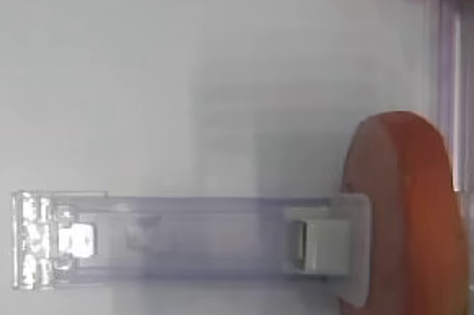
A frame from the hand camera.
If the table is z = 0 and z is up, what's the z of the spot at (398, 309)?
0.087 m.

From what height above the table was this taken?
0.319 m.

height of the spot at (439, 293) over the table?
0.097 m.

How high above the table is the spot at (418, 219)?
0.094 m.

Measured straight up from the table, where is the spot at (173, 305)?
0.000 m.

